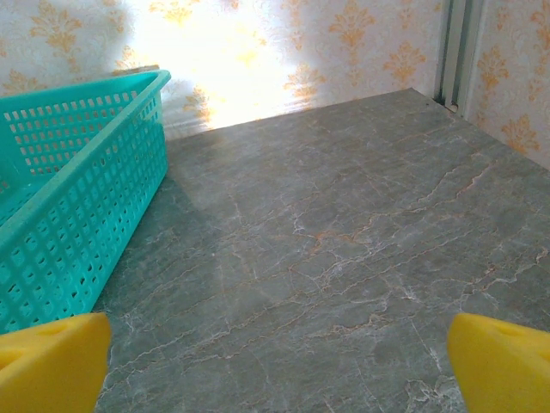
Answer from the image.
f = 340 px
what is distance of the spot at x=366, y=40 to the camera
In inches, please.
Roughly 17.6 in from the viewpoint.
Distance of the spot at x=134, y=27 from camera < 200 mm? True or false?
false
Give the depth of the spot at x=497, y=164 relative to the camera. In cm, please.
It's 30.7 cm away.
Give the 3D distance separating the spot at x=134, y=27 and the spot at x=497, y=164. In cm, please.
Close to 42.7 cm.
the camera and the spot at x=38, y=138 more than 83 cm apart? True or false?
false
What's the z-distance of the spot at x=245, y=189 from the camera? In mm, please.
The camera is 339 mm from the spot at x=245, y=189.
